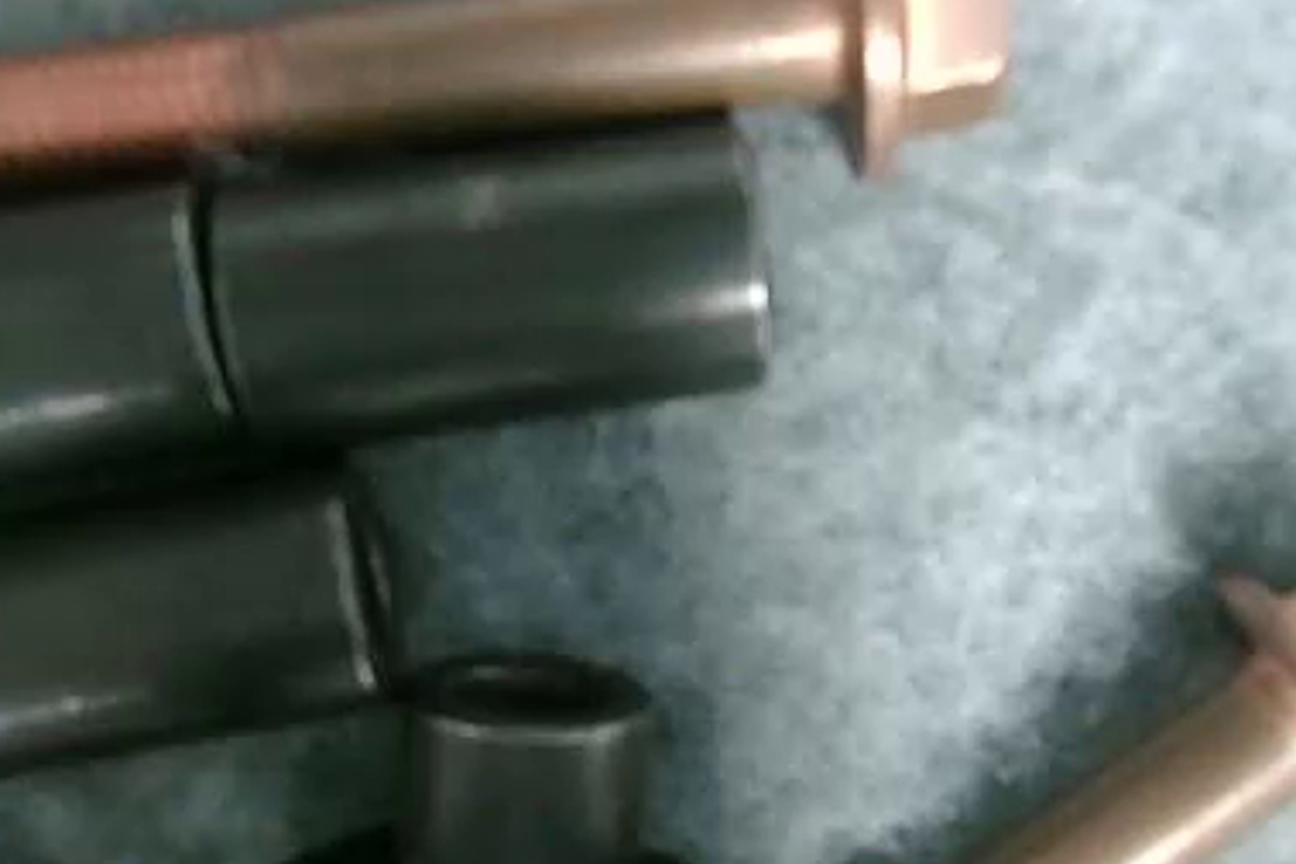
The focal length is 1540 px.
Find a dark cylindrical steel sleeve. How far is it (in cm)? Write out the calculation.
Location: (94, 632)
Edges: (97, 509), (133, 746)
Span in the image = √((133 − 97)² + (746 − 509)²) = 240 px
Real span ≈ 1.5 cm
Distance from the camera = focal length × real span / span in the image = 1540 × 1.5 / 240 = 9.6 cm
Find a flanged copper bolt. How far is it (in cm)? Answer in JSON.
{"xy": [879, 15], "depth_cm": 8.9}
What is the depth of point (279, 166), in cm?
9.7
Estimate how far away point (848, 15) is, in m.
0.091
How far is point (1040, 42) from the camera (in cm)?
10.2
